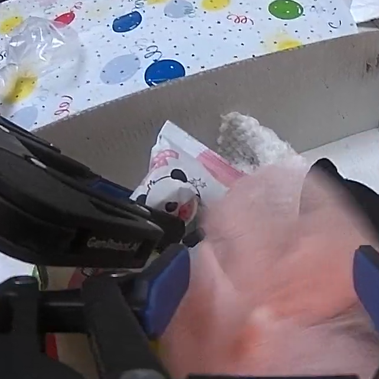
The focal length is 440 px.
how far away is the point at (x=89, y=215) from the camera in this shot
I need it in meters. about 0.136 m
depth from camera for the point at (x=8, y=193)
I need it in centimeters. about 12.3 cm
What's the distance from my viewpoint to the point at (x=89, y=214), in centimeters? about 13.7 cm
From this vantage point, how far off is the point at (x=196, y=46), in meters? about 0.467 m
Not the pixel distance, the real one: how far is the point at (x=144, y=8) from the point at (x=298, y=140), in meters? about 0.317 m
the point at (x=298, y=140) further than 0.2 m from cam yes
